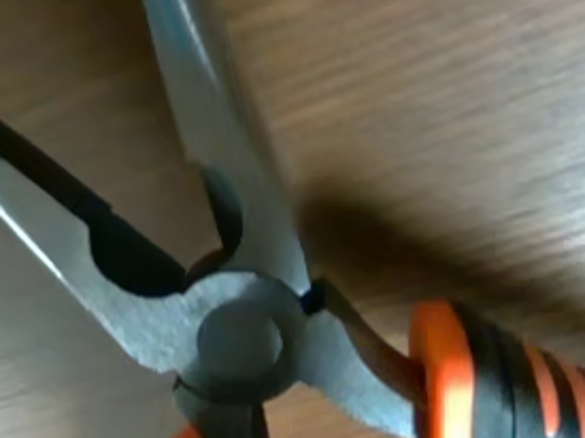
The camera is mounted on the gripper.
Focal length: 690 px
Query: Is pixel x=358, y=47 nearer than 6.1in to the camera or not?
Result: Yes.
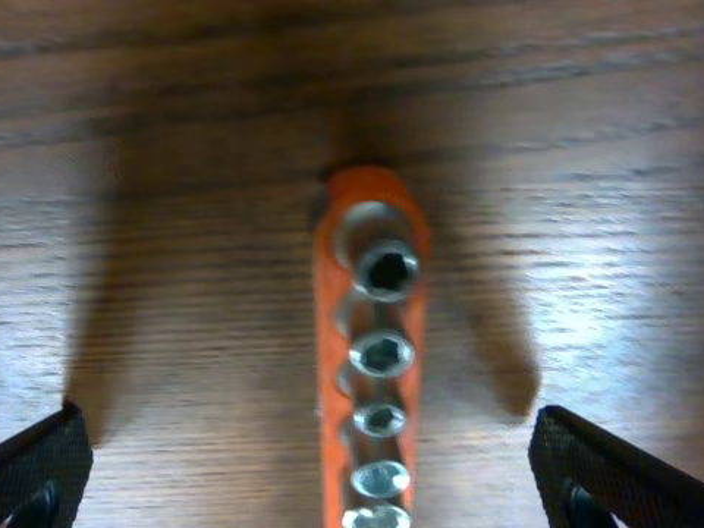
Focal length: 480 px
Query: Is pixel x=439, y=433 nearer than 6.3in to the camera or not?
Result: Yes.
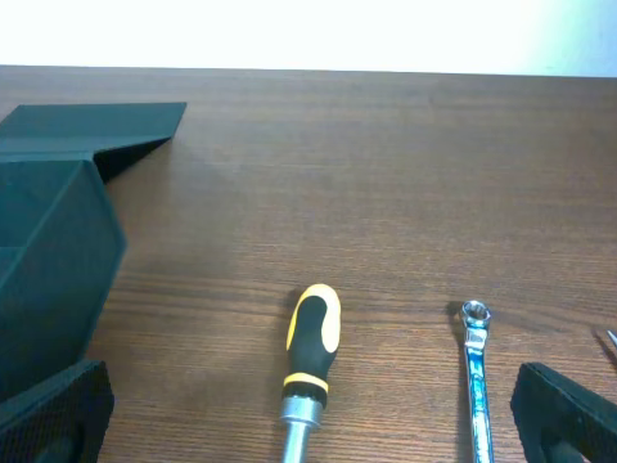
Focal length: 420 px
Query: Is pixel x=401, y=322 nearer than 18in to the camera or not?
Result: Yes.
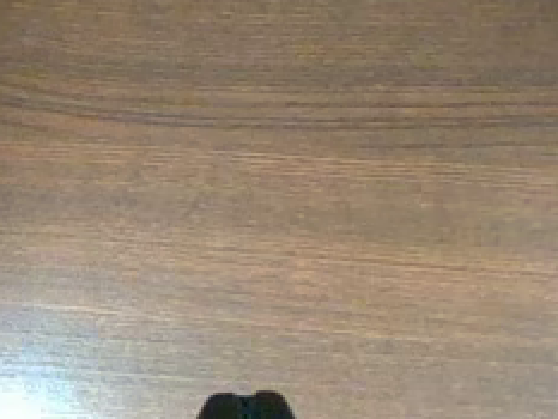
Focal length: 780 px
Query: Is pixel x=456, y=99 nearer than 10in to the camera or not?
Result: No.
